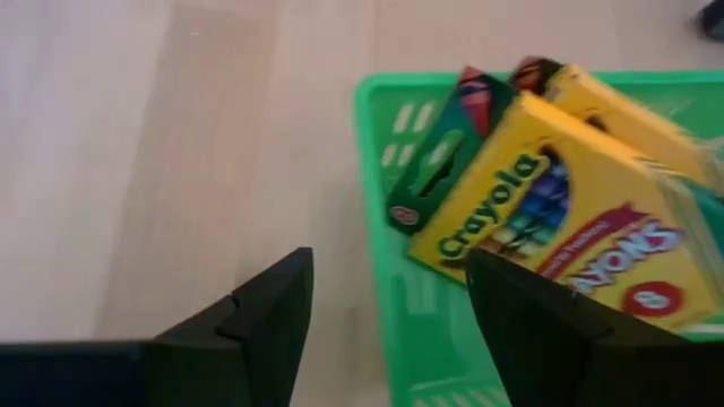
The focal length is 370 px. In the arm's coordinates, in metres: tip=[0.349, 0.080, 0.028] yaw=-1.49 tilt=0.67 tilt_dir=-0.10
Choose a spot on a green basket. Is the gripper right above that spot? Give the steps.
Green basket: at (441, 367)
Where the gripper would land: (371, 278)
Error right in the picture ≈ 0.028 m
Error up in the picture ≈ -0.034 m
Picture right, in the arm's axes = (cos(yaw), sin(yaw)) = (cos(-1.49), sin(-1.49)) = (0.081, -0.997)
Picture up, in the arm's axes = (-sin(yaw), cos(yaw)) = (0.997, 0.081)
Move = error right * picture right + error up * picture up = 0.028 * (0.081, -0.997) + (-0.034) * (0.997, 0.081) = (-0.032, -0.031) m
New position = tip + move = (0.349, 0.080) + (-0.032, -0.031) = (0.317, 0.049) m
Distance to move = sqrt((-0.032)^2 + (-0.031)^2) = 0.045 m
Lined up (within 0.02 m)? 0.045 >= 0.02, so no
